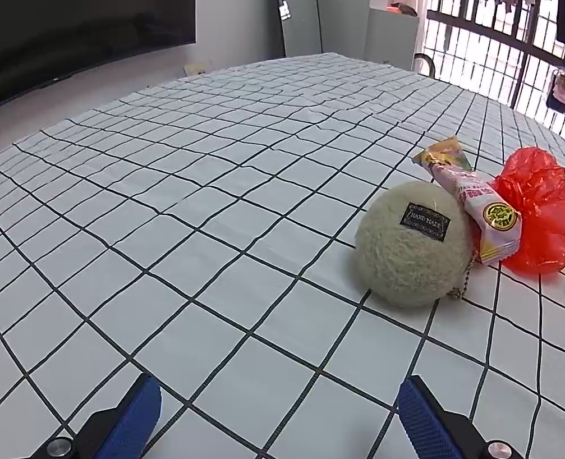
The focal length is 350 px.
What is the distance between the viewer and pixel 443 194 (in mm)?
183

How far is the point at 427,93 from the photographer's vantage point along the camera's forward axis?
26.24 inches

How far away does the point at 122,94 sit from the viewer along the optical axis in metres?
1.308

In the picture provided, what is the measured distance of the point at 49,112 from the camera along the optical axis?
41.15 inches

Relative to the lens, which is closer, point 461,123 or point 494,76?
point 461,123

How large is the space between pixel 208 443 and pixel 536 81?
4197mm

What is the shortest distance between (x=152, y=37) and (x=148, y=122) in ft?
3.823

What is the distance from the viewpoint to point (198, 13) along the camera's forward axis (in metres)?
1.447

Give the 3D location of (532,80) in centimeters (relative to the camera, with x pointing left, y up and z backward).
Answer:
(-265.5, 175.7, -275.4)

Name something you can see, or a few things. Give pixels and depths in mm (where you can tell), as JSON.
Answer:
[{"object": "leaning mirror", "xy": [294, 1]}, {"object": "dark TV", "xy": [17, 23]}, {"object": "fuzzy beige ball", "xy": [415, 242], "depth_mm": 167}, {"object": "crumpled red plastic bag", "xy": [541, 214], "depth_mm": 197}, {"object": "pink snack wrapper", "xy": [477, 197], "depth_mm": 168}, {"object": "checked bedsheet", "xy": [168, 259], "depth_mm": 204}]

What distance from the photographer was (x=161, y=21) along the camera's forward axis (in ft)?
4.094

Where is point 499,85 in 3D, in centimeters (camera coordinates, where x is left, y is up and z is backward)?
(-234.0, 169.7, -300.3)

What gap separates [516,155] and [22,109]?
4.560 feet

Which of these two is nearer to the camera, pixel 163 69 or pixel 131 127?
pixel 131 127

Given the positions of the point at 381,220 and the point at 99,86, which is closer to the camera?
the point at 381,220

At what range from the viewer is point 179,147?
34.1 cm

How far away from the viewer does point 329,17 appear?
2.024m

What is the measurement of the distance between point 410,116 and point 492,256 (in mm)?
403
